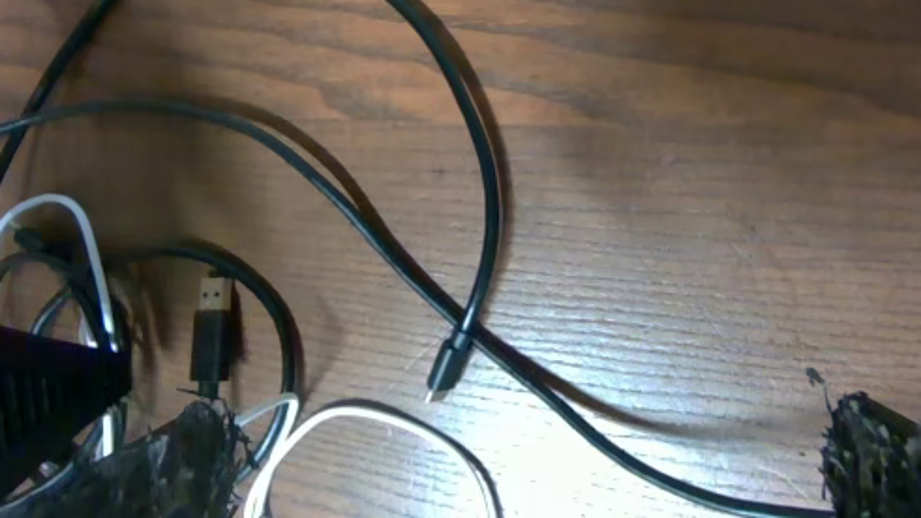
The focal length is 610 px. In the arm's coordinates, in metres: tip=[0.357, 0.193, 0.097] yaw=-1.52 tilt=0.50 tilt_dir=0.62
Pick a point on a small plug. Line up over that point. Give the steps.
Small plug: at (214, 327)
Where the gripper would land: (609, 341)
Offset right in the picture ≈ -0.148 m
Offset up in the picture ≈ -0.001 m
Picture right, in the arm's axes = (cos(yaw), sin(yaw)) = (cos(-1.52), sin(-1.52)) = (0.051, -0.999)
Picture up, in the arm's axes = (-sin(yaw), cos(yaw)) = (0.999, 0.051)
Move = offset right × picture right + offset up × picture up = -0.148 × (0.051, -0.999) + (-0.001) × (0.999, 0.051) = (-0.009, 0.148) m
Target = tip + move = (0.357, 0.193) + (-0.009, 0.148) = (0.348, 0.341) m
Length of the move = √((-0.009)² + 0.148²) = 0.148 m
Already lined up (within 0.02 m)? 0.148 ≥ 0.02, so no
